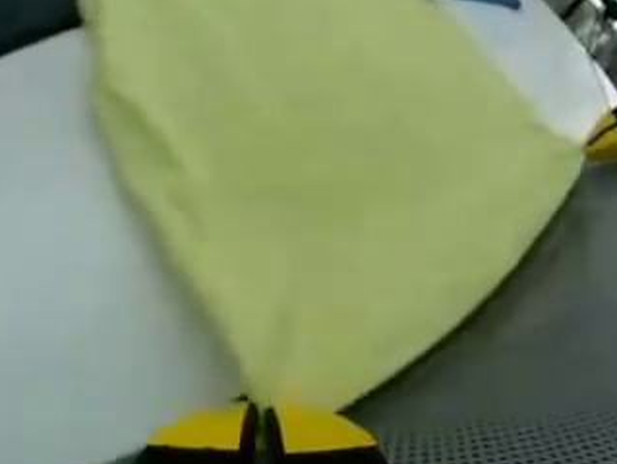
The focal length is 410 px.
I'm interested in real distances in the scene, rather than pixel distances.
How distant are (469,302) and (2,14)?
31.7 cm

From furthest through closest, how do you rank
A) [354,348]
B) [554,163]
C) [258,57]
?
[554,163] > [258,57] > [354,348]

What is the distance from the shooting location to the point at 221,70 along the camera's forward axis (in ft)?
0.678

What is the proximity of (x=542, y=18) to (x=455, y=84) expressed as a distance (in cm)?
50.5

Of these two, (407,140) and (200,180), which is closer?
(200,180)

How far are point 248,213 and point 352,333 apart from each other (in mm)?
68

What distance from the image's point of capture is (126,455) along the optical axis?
12.2cm

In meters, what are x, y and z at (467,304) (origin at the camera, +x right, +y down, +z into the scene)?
(0.084, 0.037, 0.202)

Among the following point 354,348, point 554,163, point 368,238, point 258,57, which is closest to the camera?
point 354,348

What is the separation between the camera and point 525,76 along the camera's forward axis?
39.4 cm

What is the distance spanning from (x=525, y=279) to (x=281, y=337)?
173 mm

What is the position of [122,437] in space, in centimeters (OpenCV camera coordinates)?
(-6.5, 7.5, 12.4)

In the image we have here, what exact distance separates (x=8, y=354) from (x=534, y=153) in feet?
1.236

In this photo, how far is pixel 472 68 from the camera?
328mm

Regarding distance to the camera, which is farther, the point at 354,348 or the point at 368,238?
the point at 368,238

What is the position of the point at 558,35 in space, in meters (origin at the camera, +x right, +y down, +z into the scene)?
(0.462, -0.345, 0.579)

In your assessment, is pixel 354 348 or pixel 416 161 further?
pixel 416 161

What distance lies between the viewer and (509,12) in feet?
1.626

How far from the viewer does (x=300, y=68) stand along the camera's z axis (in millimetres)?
232

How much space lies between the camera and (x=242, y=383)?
0.149 metres

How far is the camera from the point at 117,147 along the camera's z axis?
6.61 inches

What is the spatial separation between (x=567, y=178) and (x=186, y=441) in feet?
1.173

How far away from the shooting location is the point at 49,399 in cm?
11.8
